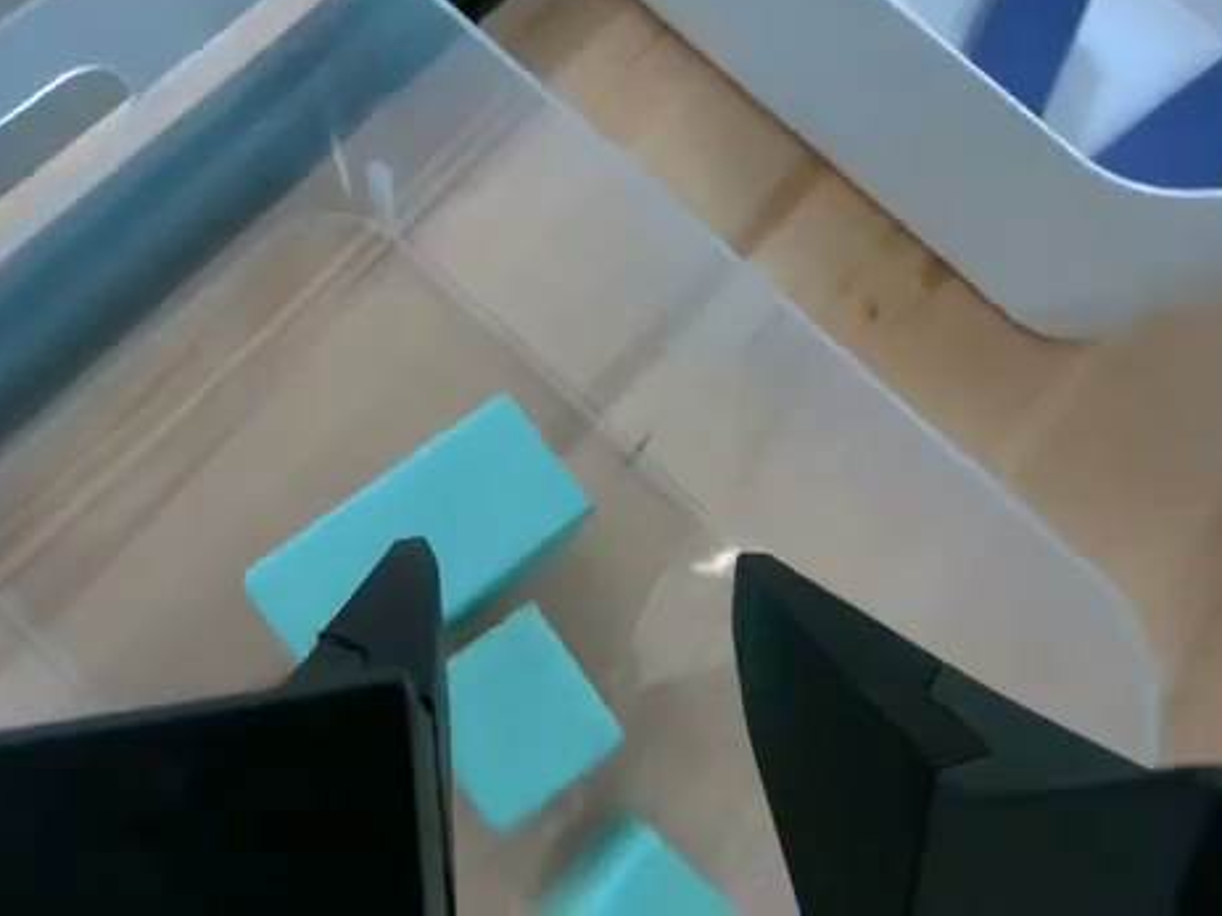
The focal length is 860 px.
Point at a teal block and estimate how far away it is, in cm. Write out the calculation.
Location: (534, 721)
Edge pixels: (463, 649), (564, 788)
Span in the image = √((564 - 463)² + (788 - 649)²) = 172 px
Physical span ≈ 3.0 cm
Depth = focal length × physical span / span in the image = 860 × 3.0 / 172 = 15.0 cm
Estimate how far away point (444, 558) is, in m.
0.16
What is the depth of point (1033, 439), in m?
0.22
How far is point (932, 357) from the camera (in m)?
0.22
